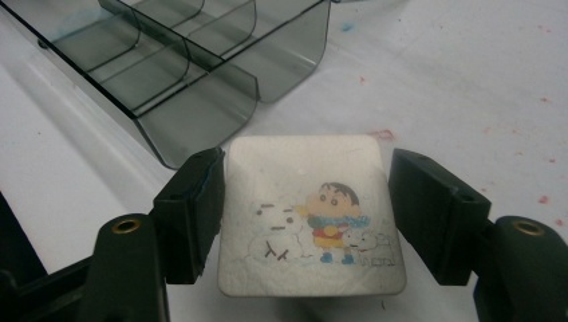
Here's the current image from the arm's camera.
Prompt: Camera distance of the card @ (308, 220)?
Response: 8.4 cm from the camera.

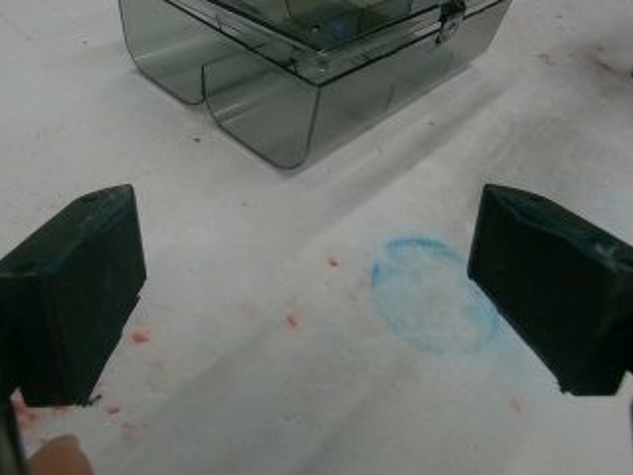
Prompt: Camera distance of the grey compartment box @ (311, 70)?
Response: 15.1 cm from the camera.

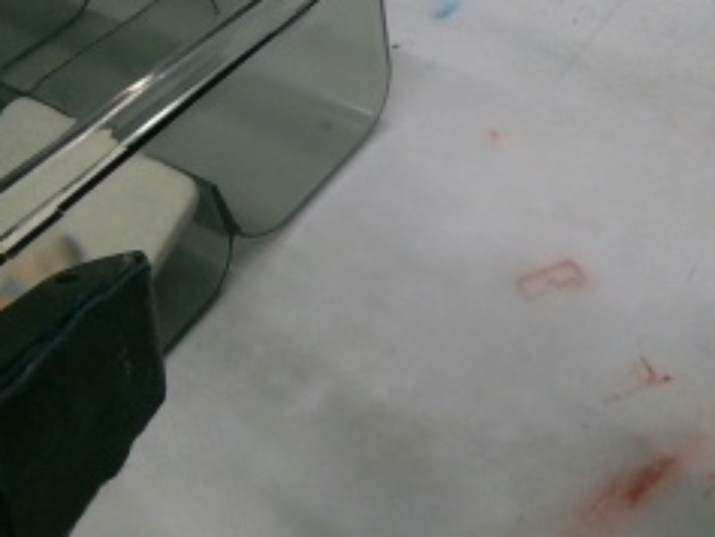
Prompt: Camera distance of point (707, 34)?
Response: 17.5 cm from the camera.

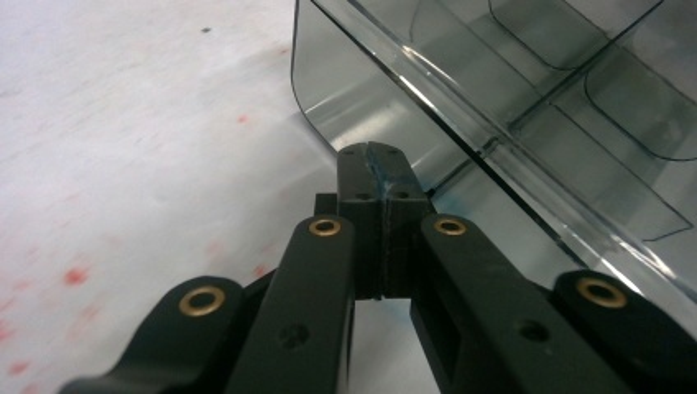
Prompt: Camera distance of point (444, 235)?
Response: 7.4 cm from the camera.

